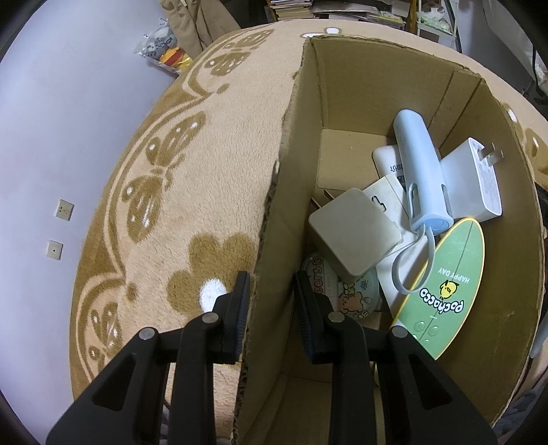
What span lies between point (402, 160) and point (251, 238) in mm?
143

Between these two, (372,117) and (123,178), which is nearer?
(372,117)

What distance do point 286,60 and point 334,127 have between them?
0.159m

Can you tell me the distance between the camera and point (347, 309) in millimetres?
128

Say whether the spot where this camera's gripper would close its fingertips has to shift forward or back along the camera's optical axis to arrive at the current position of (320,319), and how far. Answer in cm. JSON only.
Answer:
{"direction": "back", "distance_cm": 5.3}

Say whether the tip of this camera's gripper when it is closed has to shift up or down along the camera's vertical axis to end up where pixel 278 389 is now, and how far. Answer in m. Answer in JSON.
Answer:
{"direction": "down", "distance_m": 0.103}

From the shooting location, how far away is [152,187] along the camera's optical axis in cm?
24.6

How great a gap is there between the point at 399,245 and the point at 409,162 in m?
0.061

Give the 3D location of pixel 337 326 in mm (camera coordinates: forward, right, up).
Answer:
(70, 25, -39)

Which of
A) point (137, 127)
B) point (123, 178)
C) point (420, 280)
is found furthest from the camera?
point (137, 127)

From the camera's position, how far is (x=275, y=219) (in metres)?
0.078

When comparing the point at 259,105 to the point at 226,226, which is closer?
the point at 226,226

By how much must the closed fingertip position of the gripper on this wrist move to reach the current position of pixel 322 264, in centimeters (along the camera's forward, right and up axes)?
(0.8, 3.5, 0.7)

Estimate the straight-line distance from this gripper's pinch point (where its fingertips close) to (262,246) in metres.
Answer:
0.066

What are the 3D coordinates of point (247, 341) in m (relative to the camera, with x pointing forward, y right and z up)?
(0.066, -0.008, -0.041)

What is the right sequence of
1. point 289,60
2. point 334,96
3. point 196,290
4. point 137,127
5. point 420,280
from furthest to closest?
point 137,127
point 289,60
point 196,290
point 334,96
point 420,280

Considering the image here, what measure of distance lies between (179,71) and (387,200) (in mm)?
1195

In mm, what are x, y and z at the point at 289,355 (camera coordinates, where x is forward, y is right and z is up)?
(148, 15, -108)

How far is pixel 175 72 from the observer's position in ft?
2.794

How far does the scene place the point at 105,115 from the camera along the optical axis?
68.3cm

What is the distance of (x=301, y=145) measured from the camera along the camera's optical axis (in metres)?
0.107

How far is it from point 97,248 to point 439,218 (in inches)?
16.42

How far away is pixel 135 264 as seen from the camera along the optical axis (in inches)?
8.65

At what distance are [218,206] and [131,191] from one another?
6.68 inches

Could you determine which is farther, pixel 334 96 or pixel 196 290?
pixel 196 290

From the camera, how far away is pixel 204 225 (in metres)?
0.202

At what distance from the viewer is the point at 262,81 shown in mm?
243
